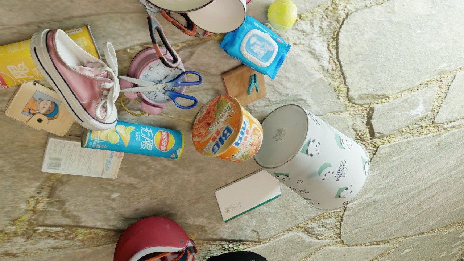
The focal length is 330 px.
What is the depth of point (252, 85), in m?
0.80
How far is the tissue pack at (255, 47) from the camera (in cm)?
73.9
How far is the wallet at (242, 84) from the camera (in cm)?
81.5
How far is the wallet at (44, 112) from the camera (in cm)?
65.0
